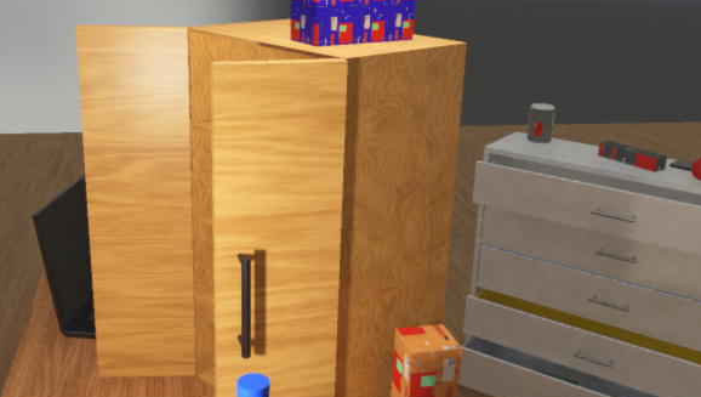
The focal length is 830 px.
**Question:** Next: depth of the spot at (26, 393) minus depth of the box at (425, 396). Use a full sentence.
**Answer:** From the viewpoint, the spot at (26, 393) is farther than the box at (425, 396) by approximately 18.8 cm.

**Question:** Next: depth of the spot at (180, 322) minus depth of the spot at (434, 352). Use a full sentence.
**Answer:** From the viewpoint, the spot at (180, 322) is farther than the spot at (434, 352) by approximately 24.1 cm.

**Question:** Next: depth of the spot at (95, 296) minus depth of the spot at (307, 386). Use a full sentence.
**Answer:** From the viewpoint, the spot at (95, 296) is farther than the spot at (307, 386) by approximately 21.0 cm.

**Question:** Next: depth of the spot at (144, 310) minus depth of the spot at (329, 288). Use a full sentence.
**Answer:** From the viewpoint, the spot at (144, 310) is farther than the spot at (329, 288) by approximately 26.2 cm.

**Question:** How far is it from the spot at (95, 296) over to the spot at (329, 288)? Use a full sentence.
**Answer:** The distance separating the spot at (95, 296) and the spot at (329, 288) is roughly 44.4 cm.

**Question:** how far is it the box at (425, 396) to the spot at (434, 352)
Use a full sentence.
**Answer:** The segment joining the box at (425, 396) and the spot at (434, 352) has a length of 6.3 cm.

